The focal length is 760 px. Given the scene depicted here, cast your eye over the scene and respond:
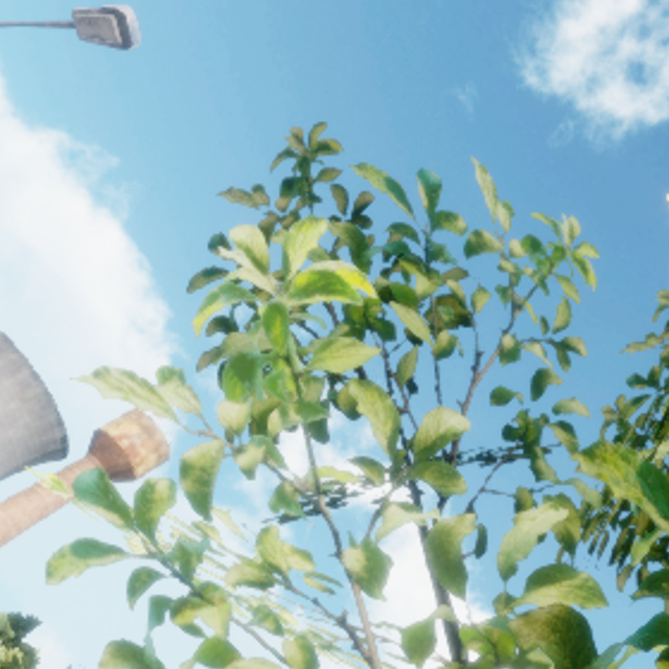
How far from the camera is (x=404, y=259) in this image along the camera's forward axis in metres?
2.55

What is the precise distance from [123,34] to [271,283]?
1025 cm

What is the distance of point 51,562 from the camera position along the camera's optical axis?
1950 millimetres

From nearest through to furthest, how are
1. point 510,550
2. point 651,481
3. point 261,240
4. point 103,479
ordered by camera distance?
point 651,481 < point 510,550 < point 261,240 < point 103,479

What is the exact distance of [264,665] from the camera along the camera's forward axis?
172 cm

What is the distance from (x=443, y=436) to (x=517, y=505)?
115cm

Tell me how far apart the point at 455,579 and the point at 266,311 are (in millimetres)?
661

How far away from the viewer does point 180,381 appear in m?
1.71

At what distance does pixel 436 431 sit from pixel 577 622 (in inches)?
19.1

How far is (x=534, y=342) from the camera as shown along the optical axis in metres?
2.69

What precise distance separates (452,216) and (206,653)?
1629mm

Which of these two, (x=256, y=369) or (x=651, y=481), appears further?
(x=256, y=369)

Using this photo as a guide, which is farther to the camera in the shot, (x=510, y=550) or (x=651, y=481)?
(x=510, y=550)

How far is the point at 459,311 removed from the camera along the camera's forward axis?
2.82 meters

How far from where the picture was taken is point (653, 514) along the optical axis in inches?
46.2

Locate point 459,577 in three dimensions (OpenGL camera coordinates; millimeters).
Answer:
(257, -495, -1481)

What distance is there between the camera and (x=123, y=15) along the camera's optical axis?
35.3 feet

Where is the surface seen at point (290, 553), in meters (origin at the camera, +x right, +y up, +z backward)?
(-0.10, -0.55, -1.89)

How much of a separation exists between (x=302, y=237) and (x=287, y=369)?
263 millimetres

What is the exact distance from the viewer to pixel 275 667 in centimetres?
171

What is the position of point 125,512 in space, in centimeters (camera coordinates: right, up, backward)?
(-46, -42, -183)

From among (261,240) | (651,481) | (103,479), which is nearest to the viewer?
(651,481)
